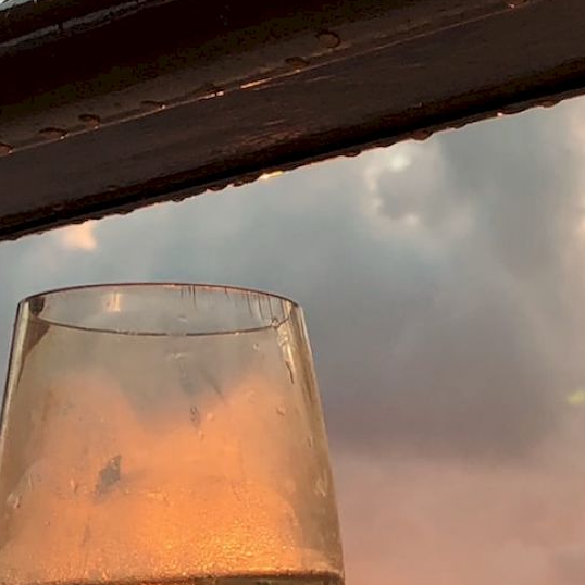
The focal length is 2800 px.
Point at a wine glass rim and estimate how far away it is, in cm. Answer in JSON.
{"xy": [164, 287], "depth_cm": 60.7}
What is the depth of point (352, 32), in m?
0.60
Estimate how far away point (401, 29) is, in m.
0.59
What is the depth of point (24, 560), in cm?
59.3
